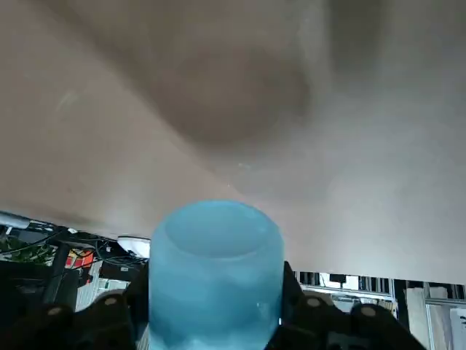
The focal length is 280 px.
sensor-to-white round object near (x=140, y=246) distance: 0.671 metres
